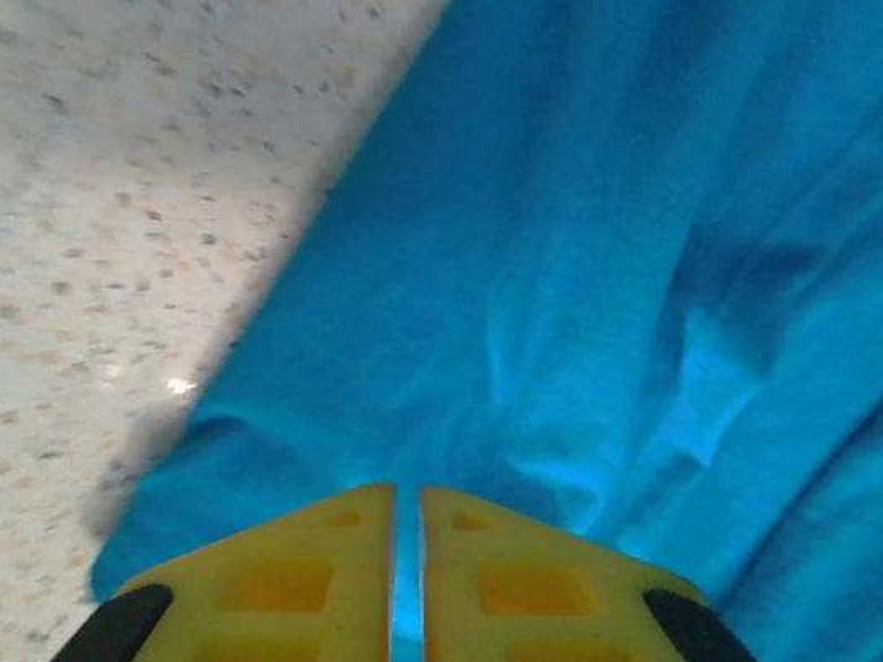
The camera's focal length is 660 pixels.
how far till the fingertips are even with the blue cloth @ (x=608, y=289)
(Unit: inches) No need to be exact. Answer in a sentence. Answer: Along where the gripper points, the separation between its tips and the blue cloth @ (x=608, y=289) is 3 inches.
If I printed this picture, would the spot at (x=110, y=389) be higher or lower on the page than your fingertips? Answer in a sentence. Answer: In the picture, the spot at (x=110, y=389) appears higher than the fingertips.
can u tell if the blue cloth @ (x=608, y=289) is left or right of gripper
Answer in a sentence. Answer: With the gripper as reference, the blue cloth @ (x=608, y=289) sits to the right.
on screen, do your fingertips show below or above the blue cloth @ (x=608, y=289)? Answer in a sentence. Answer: The fingertips appear below the blue cloth @ (x=608, y=289) in the picture.
